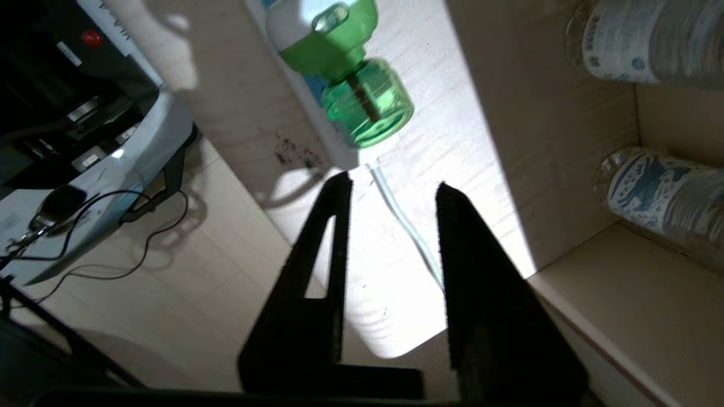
Find the depth of the surface at (189, 265). Answer: 120.8 centimetres
Which object lies further away from the lens, the surface at (77, 173) or the surface at (533, 89)? Answer: the surface at (77, 173)
Checking: how far is the surface at (533, 89) from the surface at (189, 265)? Answer: 118.6 centimetres
Along the viewing direction, how far away is the surface at (150, 377)? Answer: 136.0 centimetres
Is the surface at (99, 59) less than 130 centimetres from the camera? Answer: yes
Check whether the distance from the camera to the surface at (262, 239) is below 60 centimetres. Answer: no
I want to know how far the surface at (543, 174) is from the camera. Answer: 36.3 centimetres
What is the distance between the surface at (543, 174) and the surface at (262, 239), measured point to point? Answer: 100.9 centimetres
